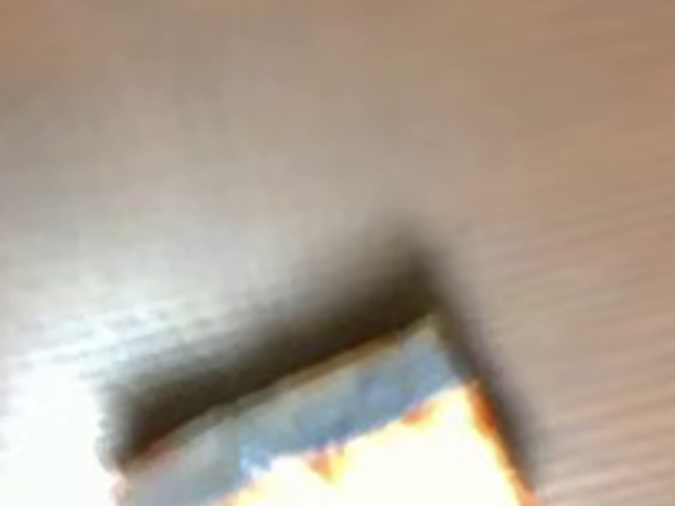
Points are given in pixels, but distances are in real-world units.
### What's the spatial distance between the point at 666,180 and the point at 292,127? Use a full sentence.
The 3D distance between the point at 666,180 and the point at 292,127 comes to 0.082 metres.

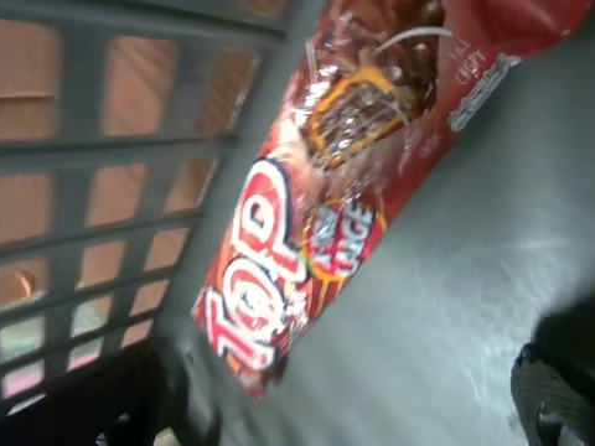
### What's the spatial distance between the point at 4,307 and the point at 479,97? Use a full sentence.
The 3D distance between the point at 4,307 and the point at 479,97 comes to 0.150 metres.

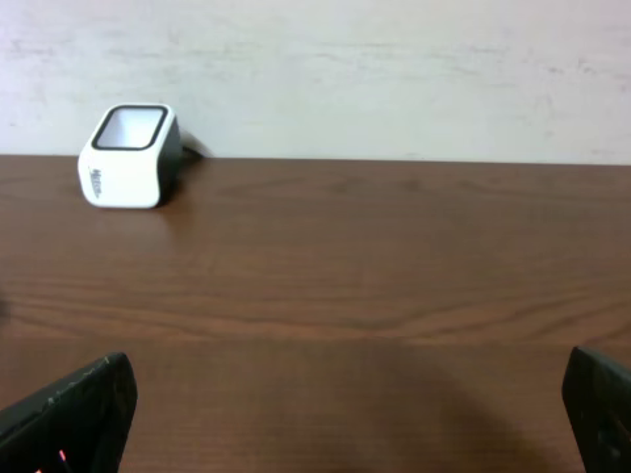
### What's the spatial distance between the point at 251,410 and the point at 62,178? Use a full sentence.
The 3D distance between the point at 251,410 and the point at 62,178 comes to 0.456 metres.

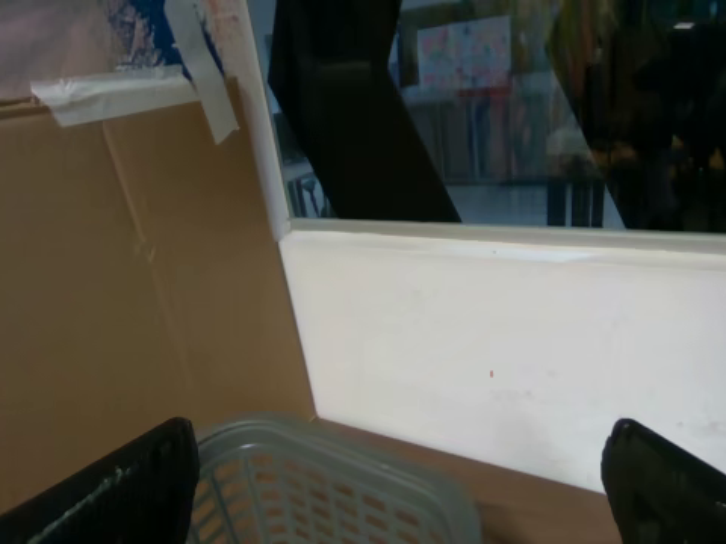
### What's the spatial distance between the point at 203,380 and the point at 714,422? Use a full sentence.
The 3D distance between the point at 203,380 and the point at 714,422 comes to 0.659 metres.

